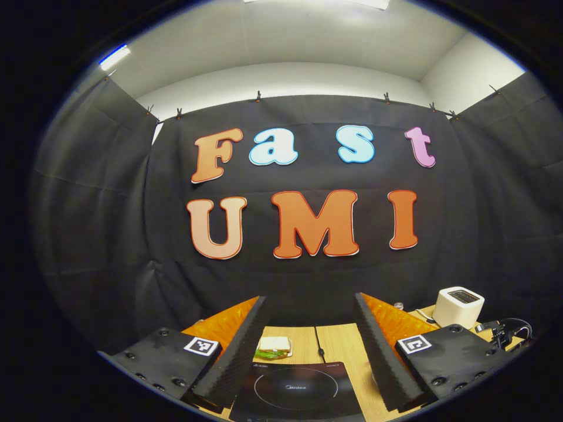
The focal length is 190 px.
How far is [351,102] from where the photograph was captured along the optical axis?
31.92 inches

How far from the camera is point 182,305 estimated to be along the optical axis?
72.0 centimetres

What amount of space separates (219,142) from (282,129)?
325mm

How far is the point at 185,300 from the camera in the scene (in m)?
0.73

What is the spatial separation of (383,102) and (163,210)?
4.480ft

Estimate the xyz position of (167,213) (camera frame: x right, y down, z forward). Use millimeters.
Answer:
(-553, 10, 774)

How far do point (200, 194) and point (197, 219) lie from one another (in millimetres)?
125

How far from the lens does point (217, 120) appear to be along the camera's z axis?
876 mm

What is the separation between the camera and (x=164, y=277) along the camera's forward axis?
70.7cm

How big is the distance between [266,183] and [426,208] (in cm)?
72.0

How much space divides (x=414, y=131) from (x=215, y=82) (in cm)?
166.2

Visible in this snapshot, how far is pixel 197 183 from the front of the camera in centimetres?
79.6

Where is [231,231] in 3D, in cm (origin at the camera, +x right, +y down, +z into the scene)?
(-20.2, 9.5, 73.2)

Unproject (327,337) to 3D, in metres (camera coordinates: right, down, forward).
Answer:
(0.159, 0.564, 0.551)

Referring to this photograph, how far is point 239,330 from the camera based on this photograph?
0.297 ft

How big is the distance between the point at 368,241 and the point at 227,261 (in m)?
0.57

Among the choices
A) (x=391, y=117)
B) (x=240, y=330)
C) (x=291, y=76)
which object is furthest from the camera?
(x=291, y=76)

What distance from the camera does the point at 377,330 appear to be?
0.246 ft

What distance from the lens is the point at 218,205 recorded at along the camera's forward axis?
76.1cm

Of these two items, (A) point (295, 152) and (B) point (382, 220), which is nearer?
(B) point (382, 220)

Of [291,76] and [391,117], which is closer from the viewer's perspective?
[391,117]

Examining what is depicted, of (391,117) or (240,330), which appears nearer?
(240,330)

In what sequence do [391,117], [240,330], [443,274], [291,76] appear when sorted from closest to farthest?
[240,330], [443,274], [391,117], [291,76]
